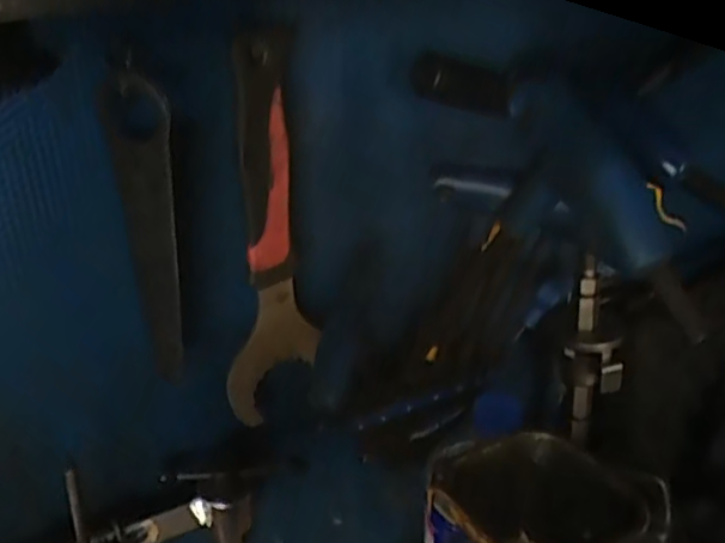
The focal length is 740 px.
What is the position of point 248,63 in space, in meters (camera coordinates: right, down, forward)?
(-0.060, -0.110, 0.389)

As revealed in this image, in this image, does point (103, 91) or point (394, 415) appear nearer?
point (103, 91)

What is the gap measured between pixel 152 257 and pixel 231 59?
11.5 centimetres

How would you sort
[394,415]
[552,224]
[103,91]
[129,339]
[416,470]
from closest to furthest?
[103,91]
[552,224]
[129,339]
[394,415]
[416,470]

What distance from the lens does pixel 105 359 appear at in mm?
450

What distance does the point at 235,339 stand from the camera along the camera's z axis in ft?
1.517

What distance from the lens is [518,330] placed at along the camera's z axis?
57.3 centimetres

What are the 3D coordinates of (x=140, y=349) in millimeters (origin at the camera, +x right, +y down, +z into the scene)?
(-136, 48, 451)

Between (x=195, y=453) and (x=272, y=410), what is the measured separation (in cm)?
5.6

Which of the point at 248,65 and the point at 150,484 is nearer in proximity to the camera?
the point at 248,65

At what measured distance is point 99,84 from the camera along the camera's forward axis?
36.5 cm

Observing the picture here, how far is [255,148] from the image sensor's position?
41.2 cm

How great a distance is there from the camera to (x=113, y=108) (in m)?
0.368

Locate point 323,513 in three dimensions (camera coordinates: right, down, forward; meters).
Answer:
(-0.031, 0.190, 0.579)

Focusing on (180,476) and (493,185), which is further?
(180,476)

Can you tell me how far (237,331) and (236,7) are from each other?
19.3 centimetres

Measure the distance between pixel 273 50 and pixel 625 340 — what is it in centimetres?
36.1

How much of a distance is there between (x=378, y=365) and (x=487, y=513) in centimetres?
12.4

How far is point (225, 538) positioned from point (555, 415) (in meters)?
0.320

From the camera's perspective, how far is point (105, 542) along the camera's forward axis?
1.465 ft

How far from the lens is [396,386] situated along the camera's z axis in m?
0.507

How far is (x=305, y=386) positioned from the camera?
490 millimetres

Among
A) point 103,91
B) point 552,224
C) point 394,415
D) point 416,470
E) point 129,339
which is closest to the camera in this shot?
point 103,91
